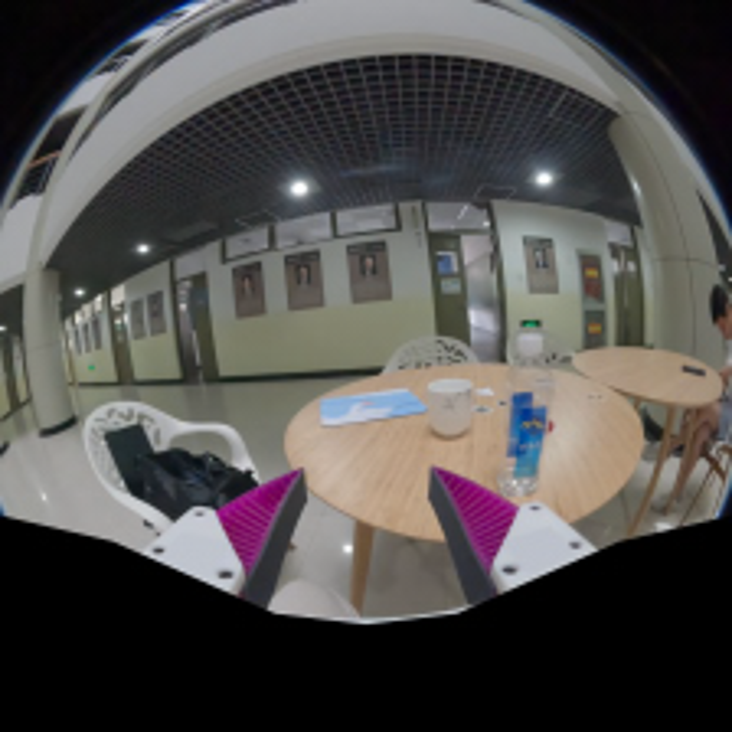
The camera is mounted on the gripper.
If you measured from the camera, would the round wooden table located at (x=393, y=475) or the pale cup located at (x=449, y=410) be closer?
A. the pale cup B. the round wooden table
B
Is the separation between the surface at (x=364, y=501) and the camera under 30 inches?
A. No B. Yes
B
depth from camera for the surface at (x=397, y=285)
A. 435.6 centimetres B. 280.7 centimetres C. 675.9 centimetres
A
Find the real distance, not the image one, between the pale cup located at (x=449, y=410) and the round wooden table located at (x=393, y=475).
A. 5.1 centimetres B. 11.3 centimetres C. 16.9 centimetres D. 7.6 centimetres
C
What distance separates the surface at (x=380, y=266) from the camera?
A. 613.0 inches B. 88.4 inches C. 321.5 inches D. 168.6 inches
D
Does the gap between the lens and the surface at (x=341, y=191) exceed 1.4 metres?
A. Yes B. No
A
